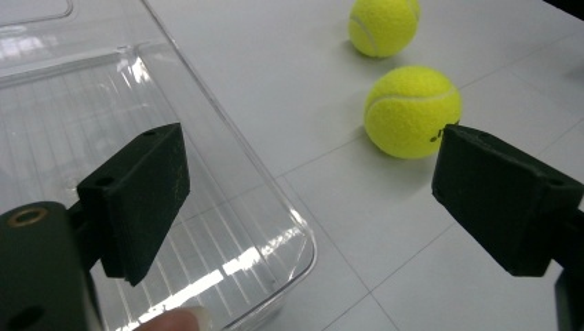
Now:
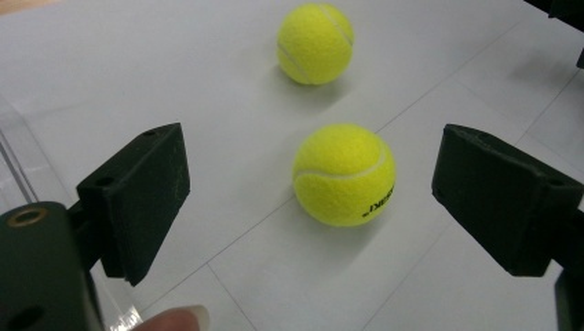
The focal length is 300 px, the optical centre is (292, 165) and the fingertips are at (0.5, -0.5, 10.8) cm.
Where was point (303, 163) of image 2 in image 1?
[379, 92]
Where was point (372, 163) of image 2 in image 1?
[444, 90]
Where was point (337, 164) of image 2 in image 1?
[412, 88]
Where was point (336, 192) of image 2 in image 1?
[411, 111]
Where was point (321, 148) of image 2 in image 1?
[397, 77]
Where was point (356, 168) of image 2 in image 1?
[429, 92]
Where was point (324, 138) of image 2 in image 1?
[399, 72]
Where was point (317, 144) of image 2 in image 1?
[393, 76]
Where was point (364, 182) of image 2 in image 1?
[436, 105]
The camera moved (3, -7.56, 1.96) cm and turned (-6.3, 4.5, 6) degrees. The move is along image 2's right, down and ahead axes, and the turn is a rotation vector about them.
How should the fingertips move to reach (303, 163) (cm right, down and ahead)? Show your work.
Match in image 1: (379, 92)
Lens distortion: small
Corrected for the turn = (379, 92) rotated by (6.3, -4.5, -6) degrees = (347, 50)
Disparity in y = 50 - 163 = -113 px
Pixels from centre = 50 - 165 = -115 px
Depth = (focal length × move down - pixels from centre × move ahead) / disparity = (300 × (-7.56) - (-115) × 1.96) / (-113) = (-2268 - (-225.4)) / (-113) = -2042.6 / (-113) = 18.1 cm
Right of the camera = (x - centre x) × depth / focal length = (303 - 292) × 18.1 / 300 = 0.7 cm
Down from the camera = (y - centre y) × depth / focal length = (163 - 165) × 18.1 / 300 = -0.1 cm
Offset = (right, down, depth) - fingertips = (0.7, -0.1, 18.1) - (0.5, -0.5, 10.8) = (0.2, 0.4, 7.3) cm
Would closing now pinch that exact spot? no
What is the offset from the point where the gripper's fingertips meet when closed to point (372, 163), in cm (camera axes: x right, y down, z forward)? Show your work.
Match in image 1: (444, 90)
Lens distortion: small
Corrected for the turn = (444, 90) rotated by (6.3, -4.5, -6) degrees = (410, 43)
Disparity in y = 43 - 163 = -120 px
Pixels from centre = 43 - 165 = -122 px
Depth = (focal length × move down - pixels from centre × move ahead) / disparity = (300 × (-7.56) - (-122) × 1.96) / (-120) = (-2268 - (-239.12)) / (-120) = -2028.88 / (-120) = 16.9 cm
Right of the camera = (x - centre x) × depth / focal length = (372 - 292) × 16.9 / 300 = 4.5 cm
Down from the camera = (y - centre y) × depth / focal length = (163 - 165) × 16.9 / 300 = -0.1 cm
Offset = (right, down, depth) - fingertips = (4.5, -0.1, 16.9) - (0.5, -0.5, 10.8) = (4.0, 0.4, 6.1) cm
Would closing now pinch that exact spot? no
